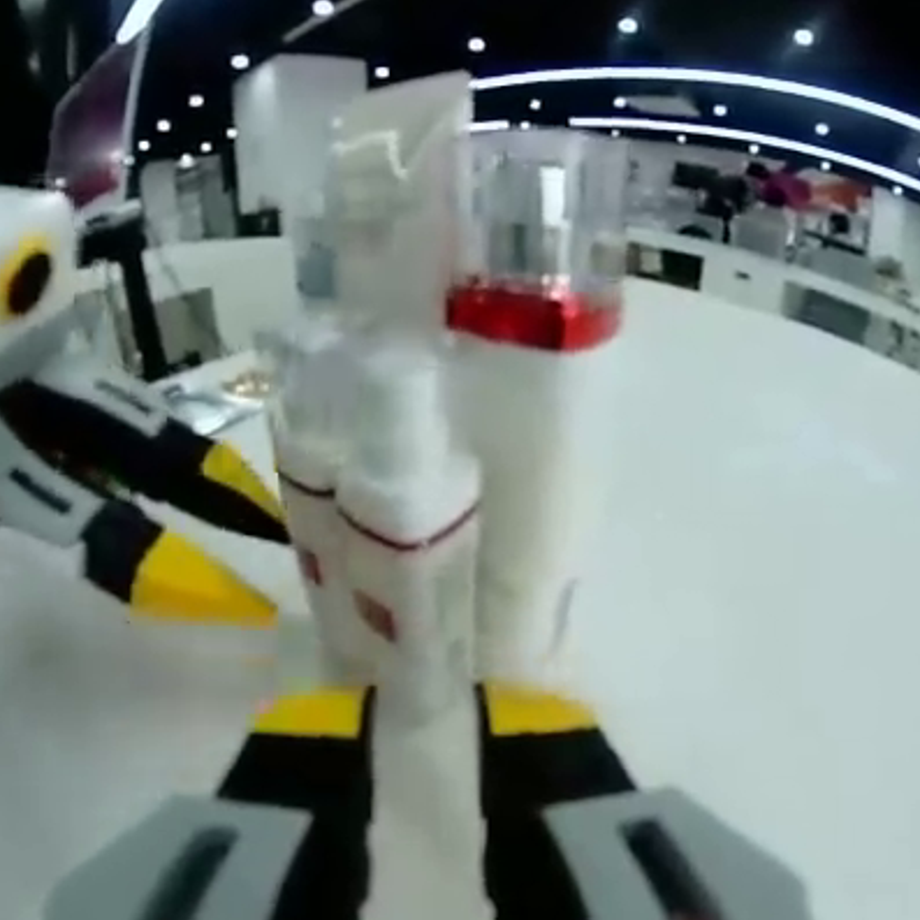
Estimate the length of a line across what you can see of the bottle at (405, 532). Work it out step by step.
Physical span: about 3.1 cm
Edges: (344, 532), (476, 532)
Span in pixels = 476 - 344 = 132 px
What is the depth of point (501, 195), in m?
0.100
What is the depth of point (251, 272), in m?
1.826
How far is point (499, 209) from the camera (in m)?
0.102
